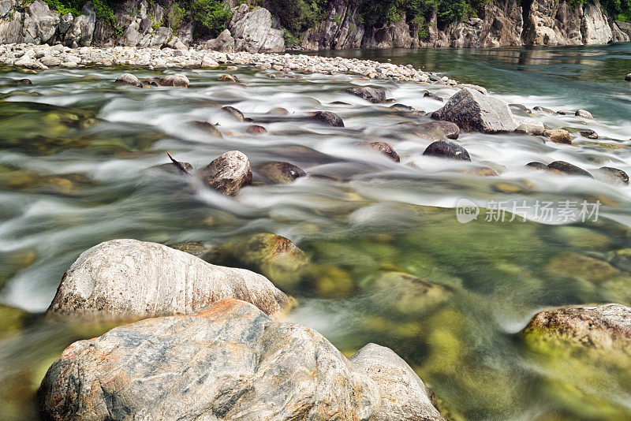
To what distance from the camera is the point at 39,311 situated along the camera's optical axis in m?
2.61

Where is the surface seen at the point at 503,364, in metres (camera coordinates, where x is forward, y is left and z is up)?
(2.48, -1.10, -0.90)

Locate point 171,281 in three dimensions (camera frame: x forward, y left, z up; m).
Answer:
(2.42, 0.82, -0.41)

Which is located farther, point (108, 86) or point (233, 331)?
point (108, 86)

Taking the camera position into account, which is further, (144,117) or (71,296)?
(144,117)

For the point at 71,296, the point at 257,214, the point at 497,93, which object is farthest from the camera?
the point at 497,93

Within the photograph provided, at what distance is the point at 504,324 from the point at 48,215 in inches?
165

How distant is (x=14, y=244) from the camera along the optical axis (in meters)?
3.64

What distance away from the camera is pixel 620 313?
253 centimetres

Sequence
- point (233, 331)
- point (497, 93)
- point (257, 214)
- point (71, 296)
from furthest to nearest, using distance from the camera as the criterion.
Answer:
1. point (497, 93)
2. point (257, 214)
3. point (71, 296)
4. point (233, 331)

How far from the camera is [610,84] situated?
17.4 metres

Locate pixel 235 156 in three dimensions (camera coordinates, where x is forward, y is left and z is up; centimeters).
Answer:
(505, 95, 64)

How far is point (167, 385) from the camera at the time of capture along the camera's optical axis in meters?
1.50

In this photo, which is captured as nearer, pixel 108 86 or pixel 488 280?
pixel 488 280

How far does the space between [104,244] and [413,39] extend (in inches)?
2028

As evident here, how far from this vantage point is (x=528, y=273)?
340cm

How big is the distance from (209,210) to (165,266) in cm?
199

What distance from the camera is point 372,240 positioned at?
3.91 meters

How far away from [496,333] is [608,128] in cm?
1033

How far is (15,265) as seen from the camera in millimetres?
3262

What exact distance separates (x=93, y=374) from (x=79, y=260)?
1055 mm

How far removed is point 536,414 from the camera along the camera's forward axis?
215cm

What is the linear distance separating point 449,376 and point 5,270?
10.5ft
